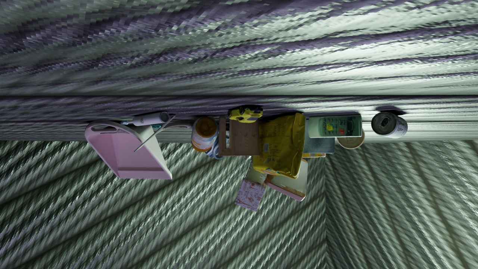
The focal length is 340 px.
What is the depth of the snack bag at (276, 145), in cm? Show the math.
Edge pixels: (295, 112), (295, 178)
True size across the view: about 17.4 cm
Size in pixels = 178 - 112 = 66 px
Depth = focal length * true size / size in pixels = 340 * 17.4 / 66 = 89.6 cm
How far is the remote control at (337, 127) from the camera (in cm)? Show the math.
Edge pixels: (307, 128), (362, 125)
True size across the view: about 14.1 cm
Size in pixels = sqrt((362 - 307)^2 + (128 - 125)^2) = 55 px
Depth = focal length * true size / size in pixels = 340 * 14.1 / 55 = 87.2 cm
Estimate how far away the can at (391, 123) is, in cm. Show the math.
Edge pixels: (371, 124), (407, 124)
True size across the view: about 8.9 cm
Size in pixels = 407 - 371 = 36 px
Depth = focal length * true size / size in pixels = 340 * 8.9 / 36 = 84.1 cm
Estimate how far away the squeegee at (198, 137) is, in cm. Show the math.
Edge pixels: (137, 147), (212, 147)
True size across the view: about 22.0 cm
Size in pixels = 212 - 137 = 75 px
Depth = focal length * true size / size in pixels = 340 * 22.0 / 75 = 99.7 cm
